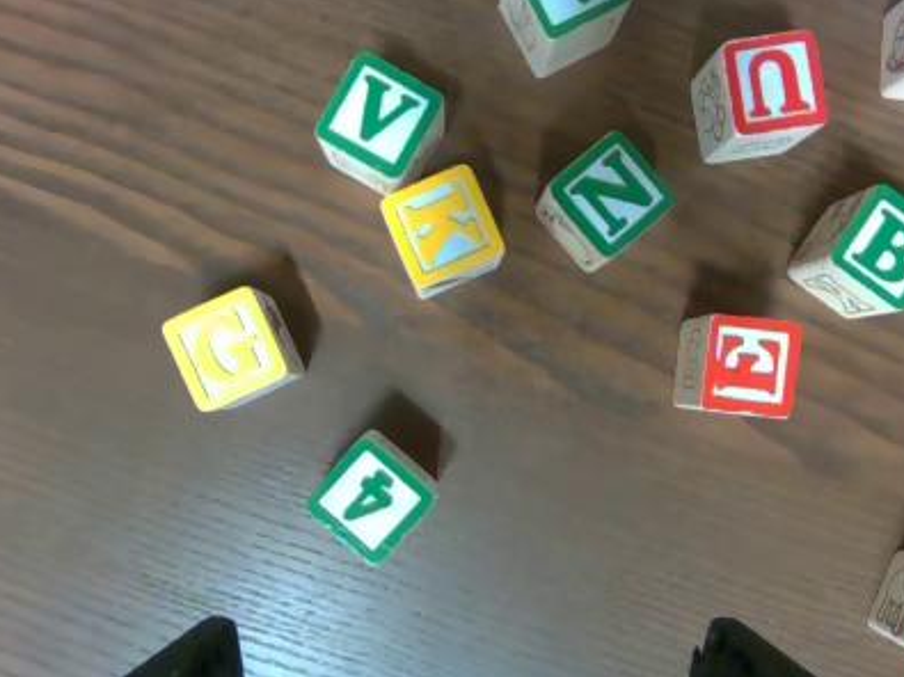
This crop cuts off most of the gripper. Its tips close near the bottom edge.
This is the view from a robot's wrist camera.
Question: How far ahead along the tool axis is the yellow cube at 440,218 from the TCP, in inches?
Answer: The forward offset of the yellow cube at 440,218 from the gripper's fingertips along the tool axis is 6.2 in.

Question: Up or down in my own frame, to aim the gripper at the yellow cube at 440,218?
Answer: In gripper coordinates, the vertical direction toward the yellow cube at 440,218 is up.

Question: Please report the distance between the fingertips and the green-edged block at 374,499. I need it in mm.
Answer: Measured at the fingertips, my distance to the green-edged block at 374,499 is 135 mm.

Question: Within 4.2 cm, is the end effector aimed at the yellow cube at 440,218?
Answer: Yes

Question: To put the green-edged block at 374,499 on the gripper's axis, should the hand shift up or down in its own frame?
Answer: In the gripper's frame, pointing straight at the green-edged block at 374,499 requires the gripper to move down.

